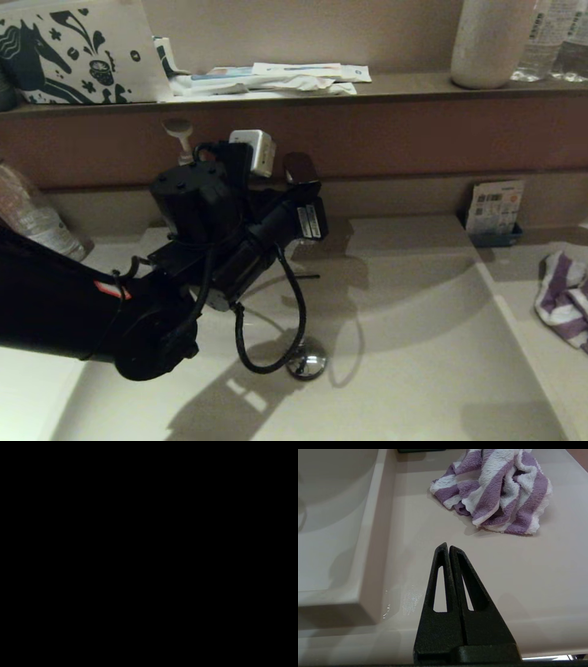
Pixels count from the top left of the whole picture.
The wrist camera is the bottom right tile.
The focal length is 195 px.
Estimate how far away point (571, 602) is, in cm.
20.8
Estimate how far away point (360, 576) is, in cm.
20.0
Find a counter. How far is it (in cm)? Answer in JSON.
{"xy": [543, 570], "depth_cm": 23.4}
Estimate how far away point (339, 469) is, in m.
0.365
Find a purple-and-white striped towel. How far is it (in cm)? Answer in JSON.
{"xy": [496, 494], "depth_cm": 23.8}
